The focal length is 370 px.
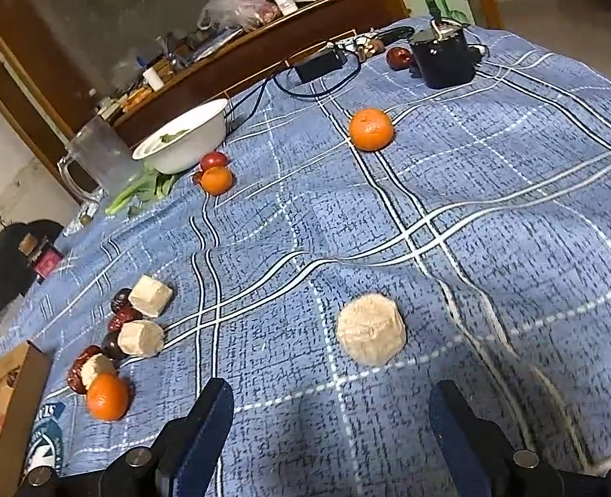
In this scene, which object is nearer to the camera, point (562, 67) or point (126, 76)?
point (562, 67)

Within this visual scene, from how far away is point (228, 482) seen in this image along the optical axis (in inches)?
5.73

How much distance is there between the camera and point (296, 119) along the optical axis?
41.2 centimetres

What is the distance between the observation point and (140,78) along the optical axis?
3.857 feet

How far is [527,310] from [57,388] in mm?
392

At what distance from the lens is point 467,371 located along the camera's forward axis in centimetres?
13.0

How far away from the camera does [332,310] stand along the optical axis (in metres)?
0.193

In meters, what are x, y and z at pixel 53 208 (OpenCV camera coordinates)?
(-1.240, -0.230, 1.479)

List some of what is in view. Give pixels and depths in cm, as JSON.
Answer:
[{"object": "red fruit", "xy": [399, 56], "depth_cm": 38.8}, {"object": "lone beige chunk", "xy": [370, 329], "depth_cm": 14.8}, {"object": "black box", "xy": [442, 54], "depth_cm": 29.2}]

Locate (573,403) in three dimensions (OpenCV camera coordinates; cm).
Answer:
(9.7, 5.4, 9.7)

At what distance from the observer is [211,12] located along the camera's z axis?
0.911m

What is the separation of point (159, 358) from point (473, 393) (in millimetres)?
207

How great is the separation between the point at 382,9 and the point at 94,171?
0.779m

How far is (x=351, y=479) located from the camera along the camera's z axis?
122 mm

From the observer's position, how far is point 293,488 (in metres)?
0.130

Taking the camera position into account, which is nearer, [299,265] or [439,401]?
[439,401]

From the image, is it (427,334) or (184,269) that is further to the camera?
(184,269)

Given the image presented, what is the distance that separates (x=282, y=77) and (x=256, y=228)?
0.425 metres
